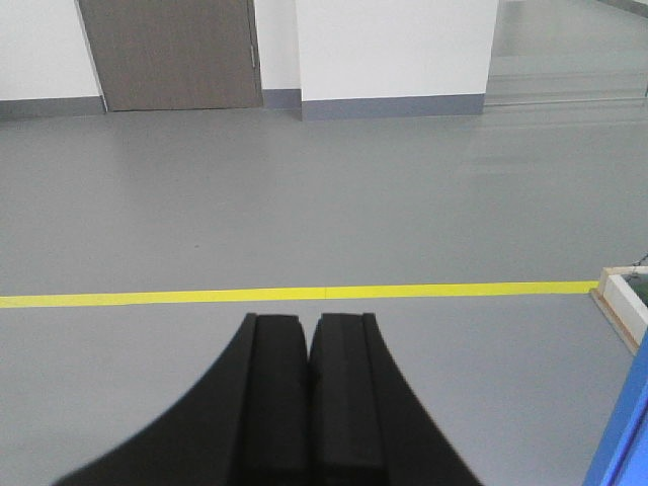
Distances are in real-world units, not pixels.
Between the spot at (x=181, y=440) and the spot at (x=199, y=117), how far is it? Around 2855 millimetres, point to point.
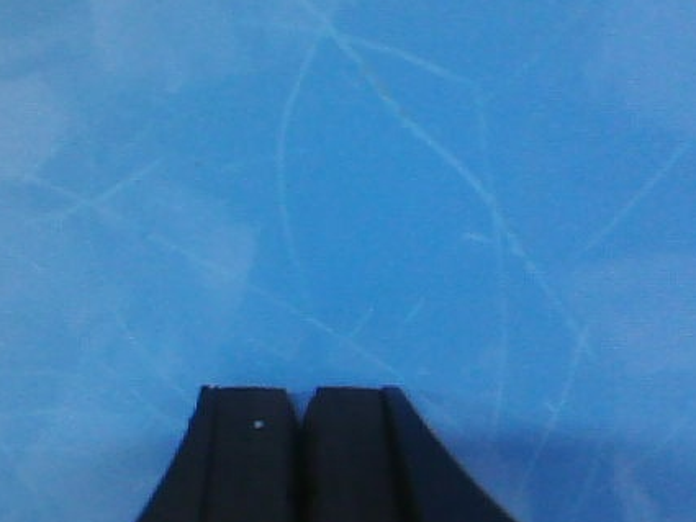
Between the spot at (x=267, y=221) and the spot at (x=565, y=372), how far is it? Around 47 millimetres, point to point.
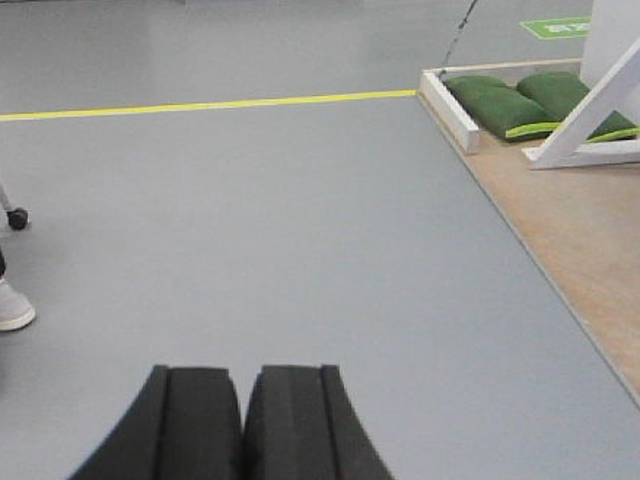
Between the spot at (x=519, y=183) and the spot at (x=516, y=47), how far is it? Around 1251 millimetres, point to point.
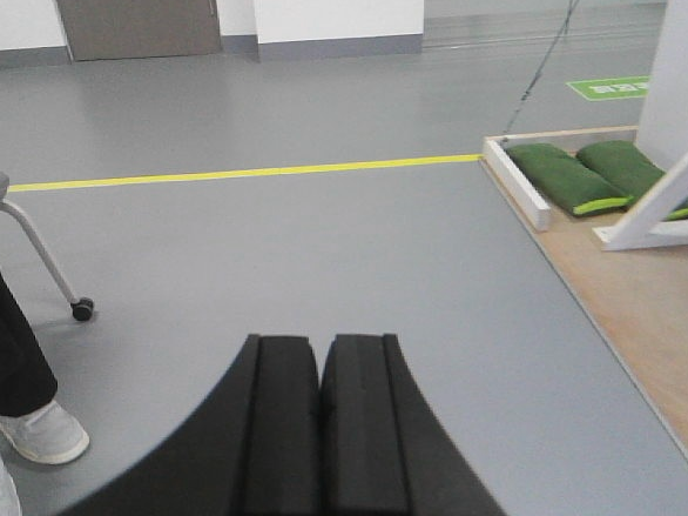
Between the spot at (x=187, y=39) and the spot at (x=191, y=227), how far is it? Around 2025 millimetres, point to point.
